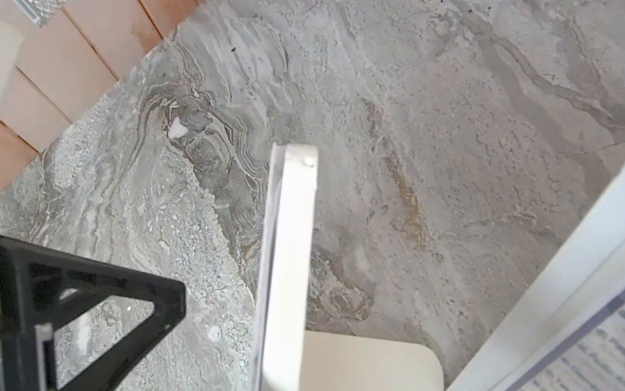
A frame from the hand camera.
What is the depth value of point [450, 179] in m? About 0.339 meters.
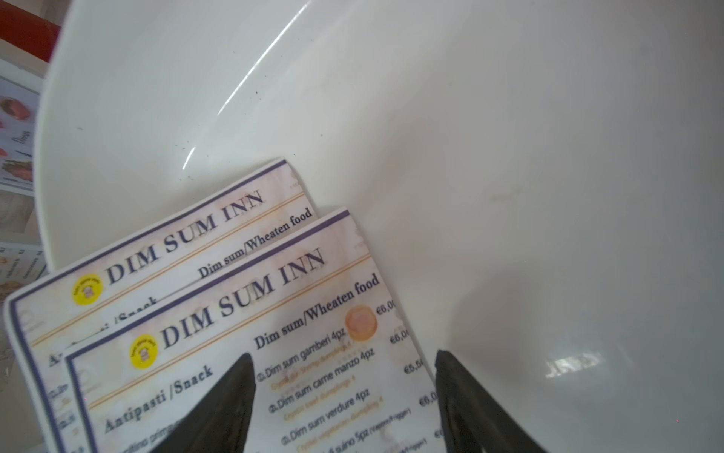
What is the depth value of point [460, 284] in m? About 0.105 meters.
